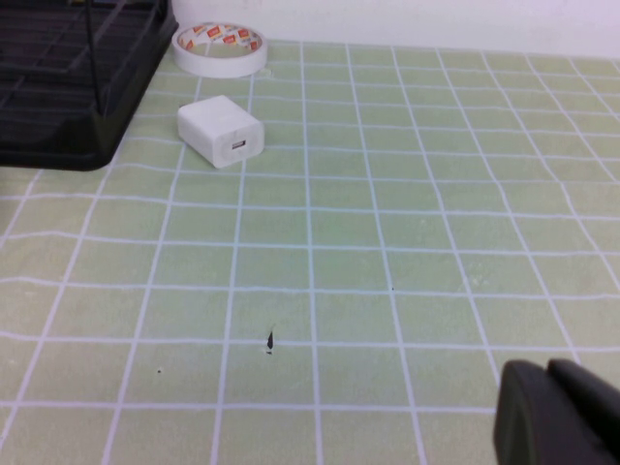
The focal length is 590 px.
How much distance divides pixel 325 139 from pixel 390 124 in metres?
0.069

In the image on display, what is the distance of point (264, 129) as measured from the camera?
506mm

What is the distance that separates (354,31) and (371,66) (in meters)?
0.065

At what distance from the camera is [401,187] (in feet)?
1.480

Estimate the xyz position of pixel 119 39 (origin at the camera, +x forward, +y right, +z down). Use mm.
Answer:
(569, -181, -198)

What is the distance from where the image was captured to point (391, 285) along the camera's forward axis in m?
0.368

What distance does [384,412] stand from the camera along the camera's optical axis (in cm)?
29.9

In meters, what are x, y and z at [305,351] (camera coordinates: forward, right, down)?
(0.324, -0.001, 0.058)

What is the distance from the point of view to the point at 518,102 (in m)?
0.574

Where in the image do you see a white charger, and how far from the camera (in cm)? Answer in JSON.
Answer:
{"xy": [221, 131], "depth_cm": 44.2}

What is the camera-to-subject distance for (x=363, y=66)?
61.7cm

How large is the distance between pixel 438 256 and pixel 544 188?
5.15 inches

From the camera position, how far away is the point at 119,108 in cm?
47.1

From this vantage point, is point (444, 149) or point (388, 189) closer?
point (388, 189)

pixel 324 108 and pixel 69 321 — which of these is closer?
pixel 69 321

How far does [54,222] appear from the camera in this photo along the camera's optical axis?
0.391 m

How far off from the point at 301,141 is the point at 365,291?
0.180 metres
